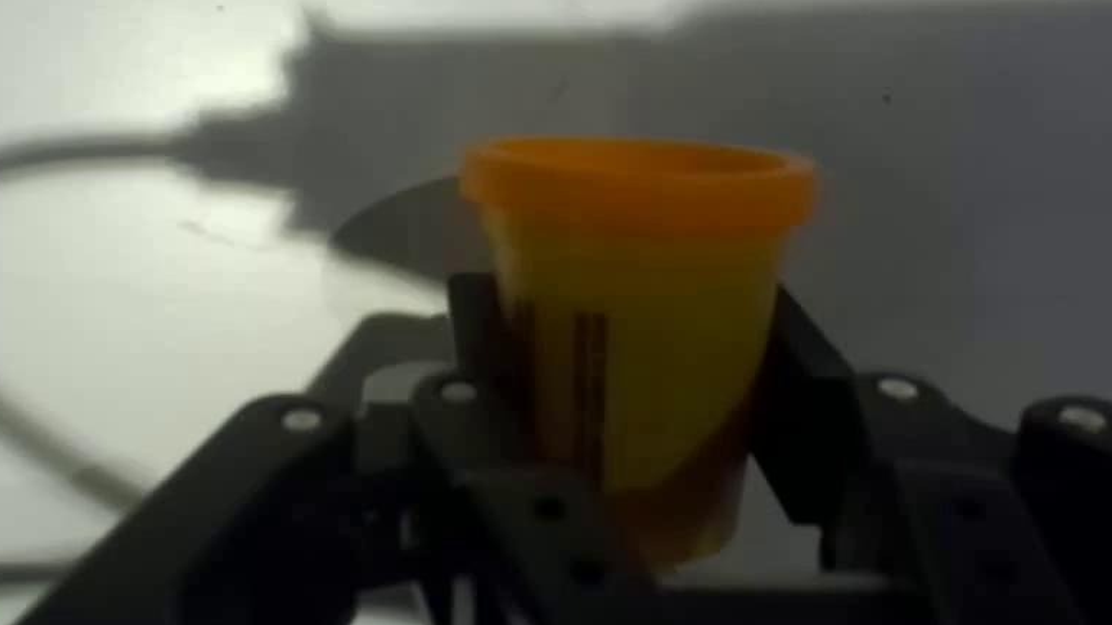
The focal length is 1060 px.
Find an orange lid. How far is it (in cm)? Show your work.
Position in the image: (622, 185)
Edge pixels: (460, 176), (812, 196)
Span in pixels = sqrt((812 - 460)**2 + (196 - 176)**2) = 353 px
Physical span ~ 4.8 cm
Depth = focal length * physical span / span in pixels = 1060 * 4.8 / 353 = 14.4 cm
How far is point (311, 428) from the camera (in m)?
0.116
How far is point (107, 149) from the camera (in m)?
0.194
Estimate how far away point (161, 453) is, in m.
0.197
